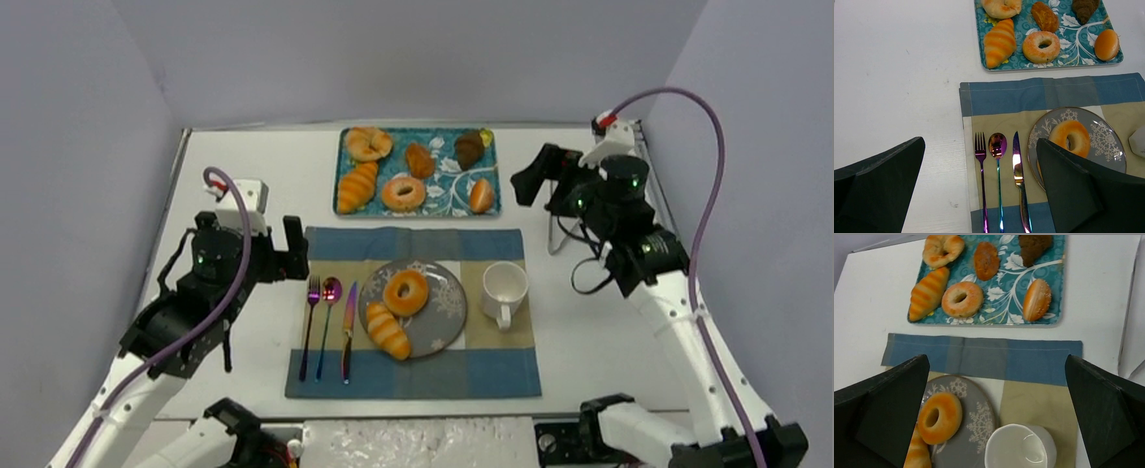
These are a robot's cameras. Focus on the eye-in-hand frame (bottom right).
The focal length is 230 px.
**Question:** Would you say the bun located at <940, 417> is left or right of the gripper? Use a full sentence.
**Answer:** To center on the bun located at <940, 417>, the arm must translate left.

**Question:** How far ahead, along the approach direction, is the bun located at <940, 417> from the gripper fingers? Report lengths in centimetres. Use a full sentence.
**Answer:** Ignoring sideways offset, the bun located at <940, 417> is ahead of the fingertips along the gripper's axis by 6.7 cm.

